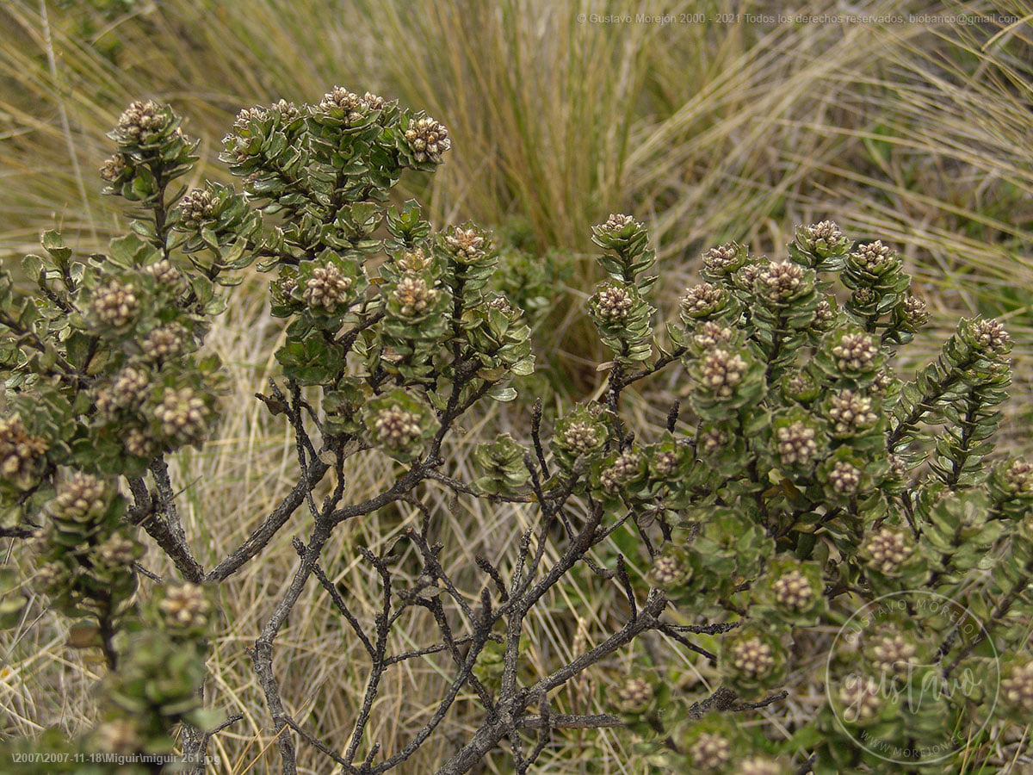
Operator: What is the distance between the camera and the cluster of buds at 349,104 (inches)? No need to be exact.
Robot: about 14 inches
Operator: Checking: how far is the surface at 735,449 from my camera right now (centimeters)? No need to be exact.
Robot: about 33 centimeters
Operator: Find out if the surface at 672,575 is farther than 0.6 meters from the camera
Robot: no
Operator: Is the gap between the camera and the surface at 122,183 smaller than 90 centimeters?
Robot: yes
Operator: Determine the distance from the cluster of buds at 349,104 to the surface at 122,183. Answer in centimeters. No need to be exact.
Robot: about 7 centimeters
